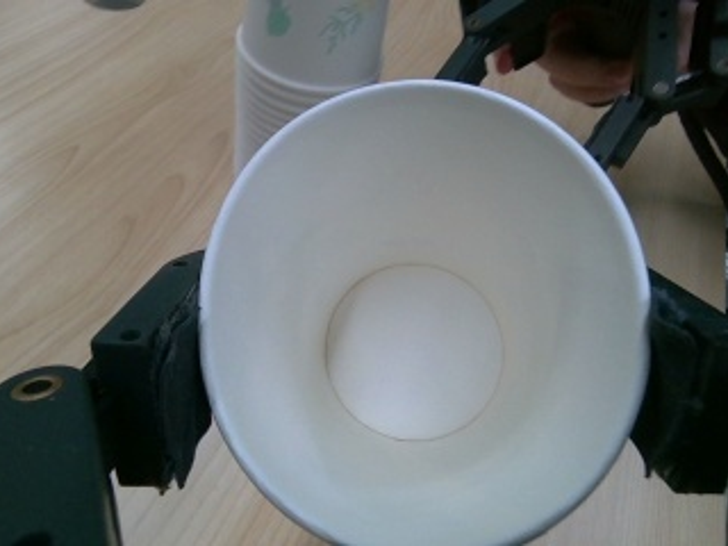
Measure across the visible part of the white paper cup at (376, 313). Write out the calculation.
Actual size ≈ 7.3 cm
Endpoints: (201, 313), (647, 313)
Size in pixels = 647 − 201 = 446 px
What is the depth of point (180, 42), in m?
0.381
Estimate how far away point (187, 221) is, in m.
0.287
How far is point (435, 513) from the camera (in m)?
0.079
